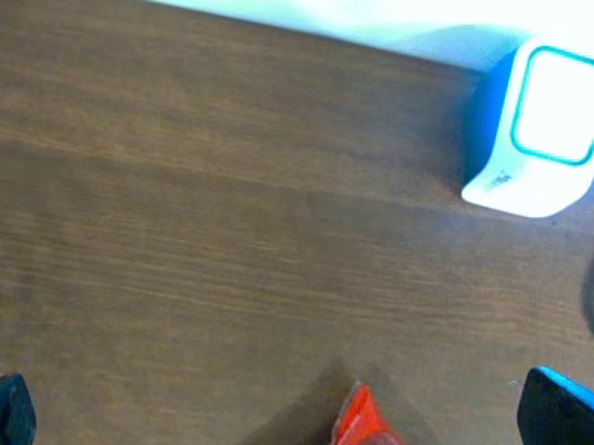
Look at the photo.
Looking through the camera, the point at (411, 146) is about 443 millimeters away.
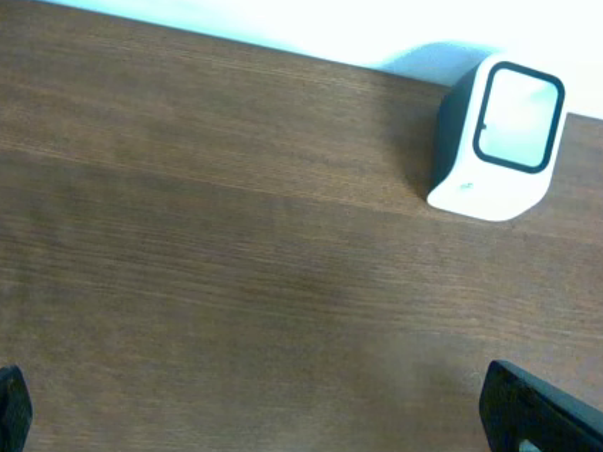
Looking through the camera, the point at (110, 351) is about 338 millimeters away.
